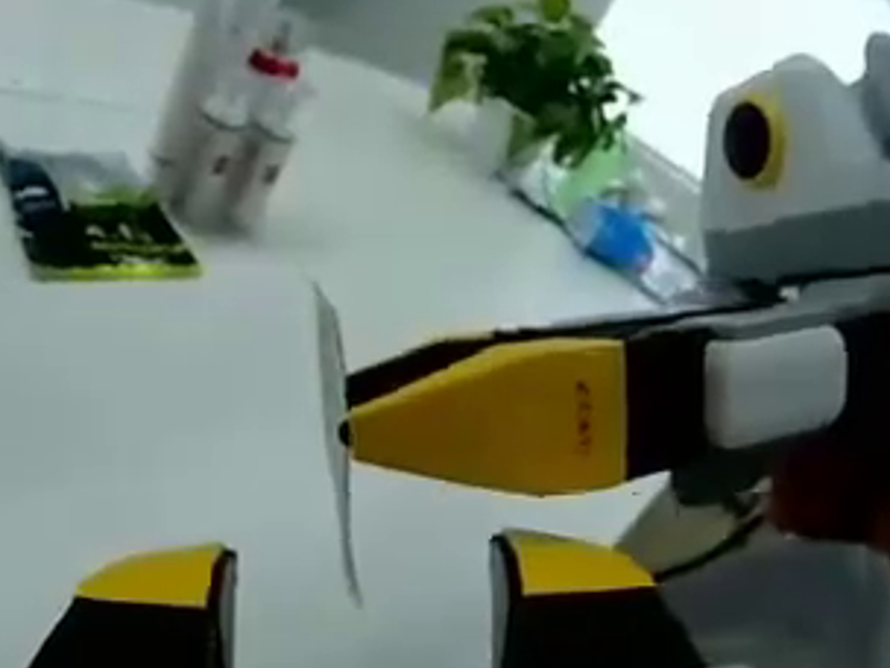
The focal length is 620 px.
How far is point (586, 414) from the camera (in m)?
0.098
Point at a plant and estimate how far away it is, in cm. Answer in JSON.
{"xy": [531, 54], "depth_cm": 102.8}
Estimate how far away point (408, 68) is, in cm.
278.5
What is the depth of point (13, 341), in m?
0.268
